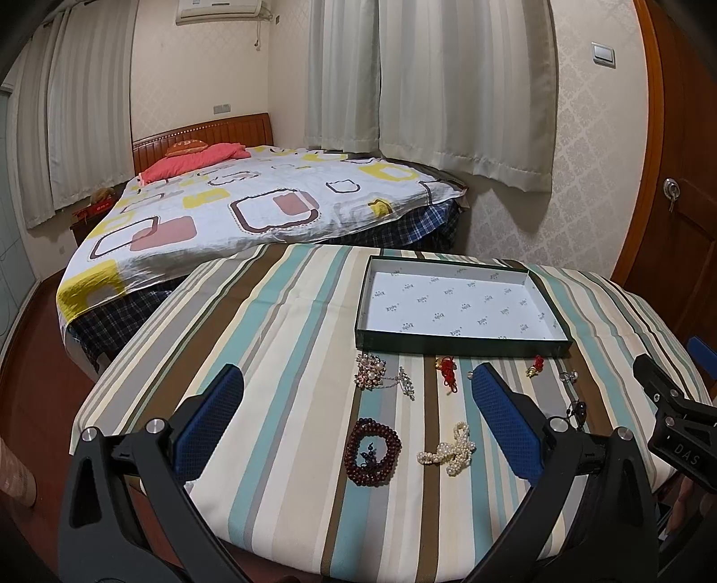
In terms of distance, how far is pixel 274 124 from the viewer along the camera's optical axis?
7.579 ft

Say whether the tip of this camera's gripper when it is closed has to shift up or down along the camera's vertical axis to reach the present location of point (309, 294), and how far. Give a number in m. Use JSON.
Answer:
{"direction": "up", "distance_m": 0.027}

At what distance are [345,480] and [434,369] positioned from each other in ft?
0.59

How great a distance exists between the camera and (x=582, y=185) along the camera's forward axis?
0.68 m

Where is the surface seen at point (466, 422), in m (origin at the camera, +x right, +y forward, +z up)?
(0.122, 0.270, -0.150)

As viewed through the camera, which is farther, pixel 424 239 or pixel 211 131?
pixel 211 131

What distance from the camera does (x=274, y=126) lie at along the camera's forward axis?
7.641ft

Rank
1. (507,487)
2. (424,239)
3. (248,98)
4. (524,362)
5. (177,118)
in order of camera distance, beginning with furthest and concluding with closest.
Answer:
(248,98) → (177,118) → (424,239) → (524,362) → (507,487)

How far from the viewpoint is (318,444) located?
0.25 meters

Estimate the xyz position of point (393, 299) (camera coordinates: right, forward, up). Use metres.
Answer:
(0.059, 0.461, -0.017)

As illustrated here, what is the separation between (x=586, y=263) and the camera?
30.21 inches

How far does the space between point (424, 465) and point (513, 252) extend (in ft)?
3.43

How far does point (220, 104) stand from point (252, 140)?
0.53 m

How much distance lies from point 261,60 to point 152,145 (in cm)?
135.9

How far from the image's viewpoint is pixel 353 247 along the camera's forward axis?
65.3 cm

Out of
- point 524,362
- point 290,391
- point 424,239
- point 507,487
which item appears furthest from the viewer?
point 424,239

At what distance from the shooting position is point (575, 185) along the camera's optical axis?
0.71m

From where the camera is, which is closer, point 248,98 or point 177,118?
point 177,118

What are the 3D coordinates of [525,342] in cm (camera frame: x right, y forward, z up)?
(23.0, 32.5, -7.3)

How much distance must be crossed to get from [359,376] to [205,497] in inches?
9.03

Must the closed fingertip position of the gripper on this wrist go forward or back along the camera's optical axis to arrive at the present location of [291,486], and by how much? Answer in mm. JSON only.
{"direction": "forward", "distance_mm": 79}

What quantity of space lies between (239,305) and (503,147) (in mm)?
984

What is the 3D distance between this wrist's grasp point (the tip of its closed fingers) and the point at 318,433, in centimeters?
18.1

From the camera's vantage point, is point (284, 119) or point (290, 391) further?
point (284, 119)

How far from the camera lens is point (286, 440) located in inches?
9.97

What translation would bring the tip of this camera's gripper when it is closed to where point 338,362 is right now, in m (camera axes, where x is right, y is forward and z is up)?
(-0.026, 0.217, -0.059)

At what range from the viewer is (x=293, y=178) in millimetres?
1037
